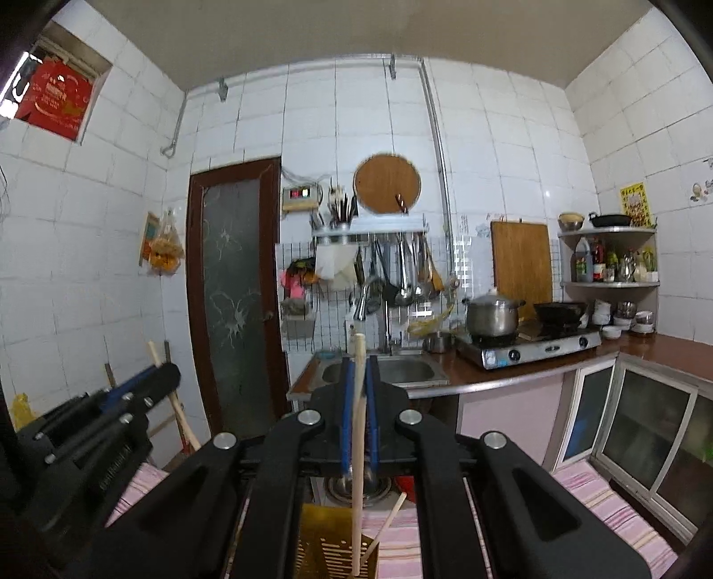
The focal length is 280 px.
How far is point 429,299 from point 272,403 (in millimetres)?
1106

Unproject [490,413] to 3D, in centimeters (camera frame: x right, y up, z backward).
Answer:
(52.5, -47.8, -92.0)

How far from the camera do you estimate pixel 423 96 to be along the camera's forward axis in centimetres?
140.3

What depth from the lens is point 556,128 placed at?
138.5cm

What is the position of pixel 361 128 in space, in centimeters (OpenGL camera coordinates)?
(2.1, 97.0, -141.8)

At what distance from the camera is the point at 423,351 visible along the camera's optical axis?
1345 millimetres

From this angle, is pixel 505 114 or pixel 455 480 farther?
pixel 505 114

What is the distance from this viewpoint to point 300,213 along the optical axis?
1.440 metres

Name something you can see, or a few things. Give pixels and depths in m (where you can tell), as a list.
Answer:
- steel pot (492, 316): 1.041 m
- sink (392, 369): 1.117 m
- yellow holder (325, 548)

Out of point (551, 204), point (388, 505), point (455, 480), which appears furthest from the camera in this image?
point (551, 204)

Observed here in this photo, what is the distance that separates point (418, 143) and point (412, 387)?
51.94 inches

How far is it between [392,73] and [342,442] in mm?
2003

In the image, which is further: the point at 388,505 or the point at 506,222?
the point at 506,222

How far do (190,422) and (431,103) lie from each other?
2.696m

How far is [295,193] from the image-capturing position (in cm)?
140.9

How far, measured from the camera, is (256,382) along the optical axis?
152.5 centimetres

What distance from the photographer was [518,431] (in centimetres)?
94.6

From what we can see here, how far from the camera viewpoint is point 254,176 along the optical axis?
1451 mm
